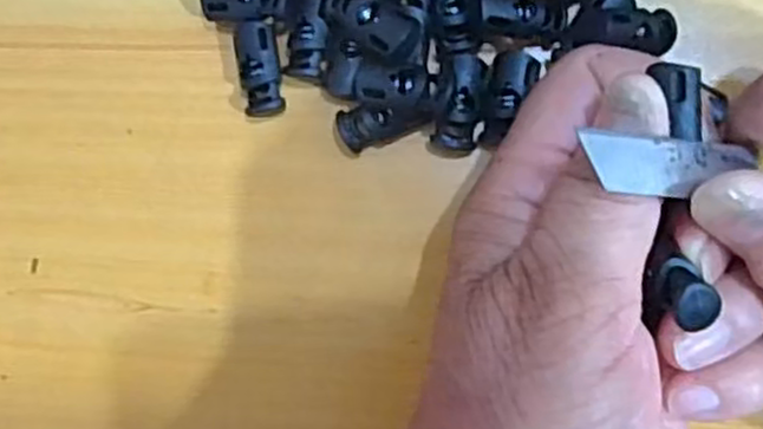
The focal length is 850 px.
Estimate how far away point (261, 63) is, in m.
0.247
